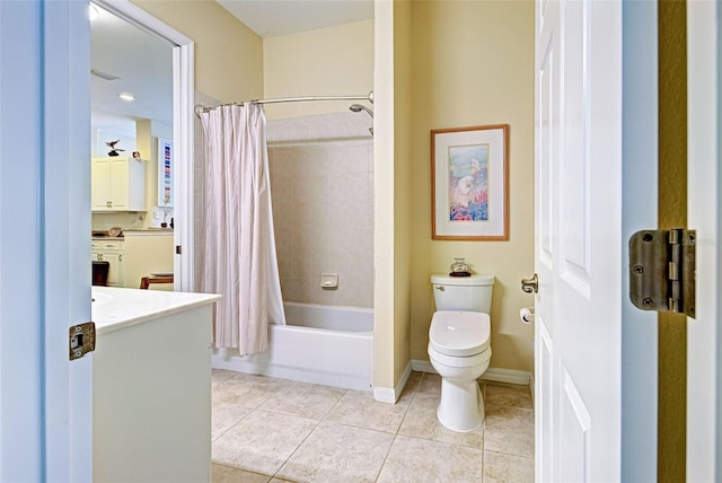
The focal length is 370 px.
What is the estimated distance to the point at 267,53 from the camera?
3.27 m

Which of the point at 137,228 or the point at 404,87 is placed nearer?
the point at 404,87

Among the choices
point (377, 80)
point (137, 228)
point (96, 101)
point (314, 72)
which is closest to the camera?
point (377, 80)

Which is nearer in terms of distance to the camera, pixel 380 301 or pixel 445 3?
pixel 380 301

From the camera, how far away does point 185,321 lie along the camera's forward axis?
121 cm

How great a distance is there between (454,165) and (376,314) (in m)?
1.18

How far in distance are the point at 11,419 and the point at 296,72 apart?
10.4 feet

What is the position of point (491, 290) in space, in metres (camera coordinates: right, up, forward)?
(0.86, -0.32, 2.44)

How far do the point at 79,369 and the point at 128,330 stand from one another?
38 centimetres

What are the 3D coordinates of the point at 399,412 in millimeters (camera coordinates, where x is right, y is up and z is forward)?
(219, -963, 2076)

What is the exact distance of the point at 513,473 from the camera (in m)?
1.56

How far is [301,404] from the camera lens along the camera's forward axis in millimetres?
2174

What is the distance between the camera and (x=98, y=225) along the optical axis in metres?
5.71

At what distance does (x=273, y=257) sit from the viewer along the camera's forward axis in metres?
2.63

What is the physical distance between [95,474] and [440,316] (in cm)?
177

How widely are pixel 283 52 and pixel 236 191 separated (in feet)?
4.82

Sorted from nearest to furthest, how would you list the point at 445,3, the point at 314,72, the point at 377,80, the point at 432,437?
the point at 432,437
the point at 377,80
the point at 445,3
the point at 314,72

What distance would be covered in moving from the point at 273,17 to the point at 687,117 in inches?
127

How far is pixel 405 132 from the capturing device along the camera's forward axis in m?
2.45

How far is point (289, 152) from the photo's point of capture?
324 centimetres

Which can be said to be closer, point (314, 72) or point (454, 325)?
point (454, 325)

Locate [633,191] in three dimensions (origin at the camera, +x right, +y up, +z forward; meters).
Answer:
(0.30, 0.05, 0.40)

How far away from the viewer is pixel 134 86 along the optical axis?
4113 mm
